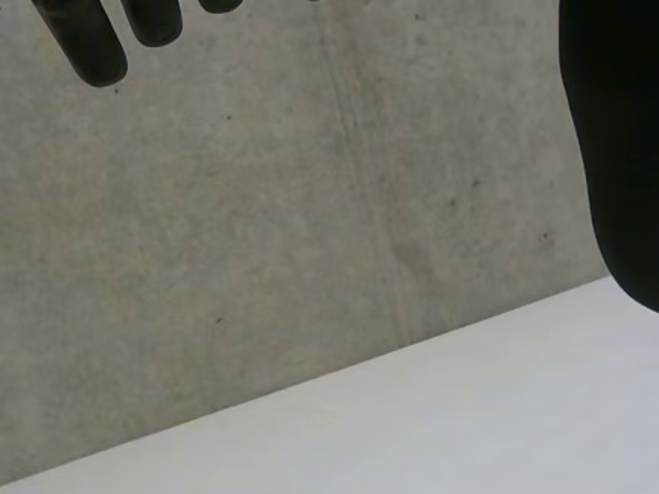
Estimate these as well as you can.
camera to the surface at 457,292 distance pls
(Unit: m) 0.746
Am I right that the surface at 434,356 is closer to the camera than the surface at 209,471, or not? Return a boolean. false
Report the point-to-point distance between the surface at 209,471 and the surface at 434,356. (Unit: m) 0.270
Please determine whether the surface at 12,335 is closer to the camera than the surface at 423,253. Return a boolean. true
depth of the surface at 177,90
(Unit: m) 0.650
